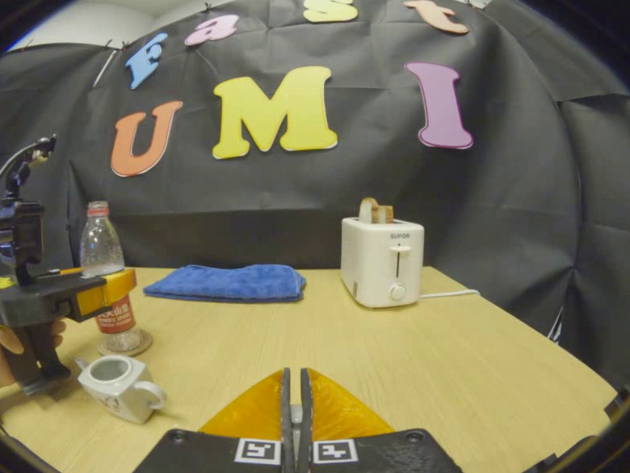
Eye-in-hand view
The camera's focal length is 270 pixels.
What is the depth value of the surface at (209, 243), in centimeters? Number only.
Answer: 78.6
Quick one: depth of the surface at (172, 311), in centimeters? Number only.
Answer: 44.8
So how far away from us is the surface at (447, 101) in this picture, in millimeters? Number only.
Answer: 559
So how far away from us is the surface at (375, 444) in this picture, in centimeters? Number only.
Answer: 5.7
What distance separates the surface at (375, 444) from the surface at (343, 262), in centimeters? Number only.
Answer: 56.8
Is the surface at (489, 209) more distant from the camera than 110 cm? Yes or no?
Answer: no
